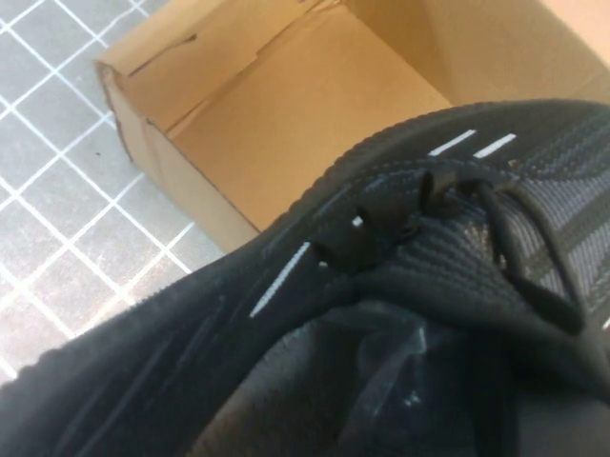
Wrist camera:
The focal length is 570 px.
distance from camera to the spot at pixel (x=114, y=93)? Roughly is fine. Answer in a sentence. That's 28 centimeters.
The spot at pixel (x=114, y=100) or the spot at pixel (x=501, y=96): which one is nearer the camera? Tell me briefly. The spot at pixel (x=114, y=100), it seems.
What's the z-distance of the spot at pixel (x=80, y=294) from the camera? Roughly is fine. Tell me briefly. Roughly 37 centimeters from the viewpoint.
